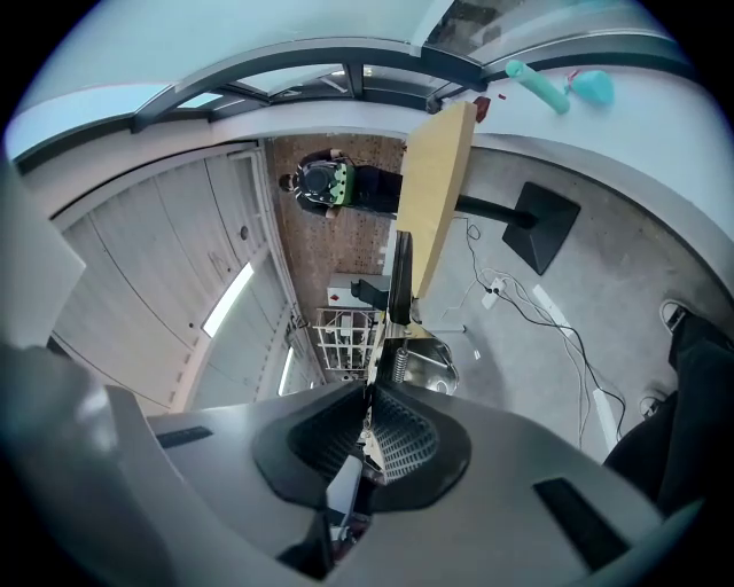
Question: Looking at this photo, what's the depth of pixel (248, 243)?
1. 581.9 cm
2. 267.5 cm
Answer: 2.

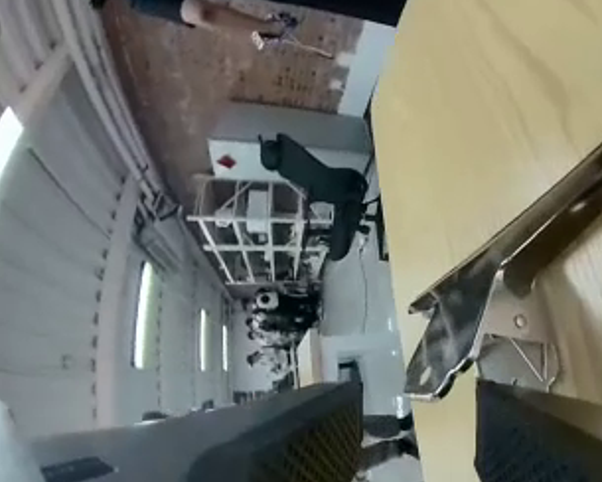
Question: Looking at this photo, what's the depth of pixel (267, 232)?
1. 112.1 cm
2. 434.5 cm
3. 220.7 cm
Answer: 2.

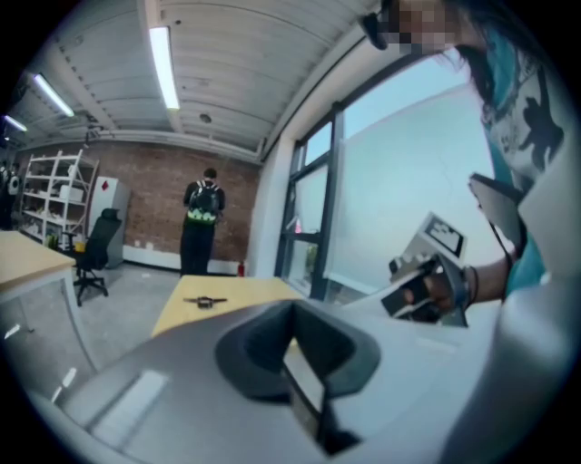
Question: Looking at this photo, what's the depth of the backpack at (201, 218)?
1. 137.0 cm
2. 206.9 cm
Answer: 1.

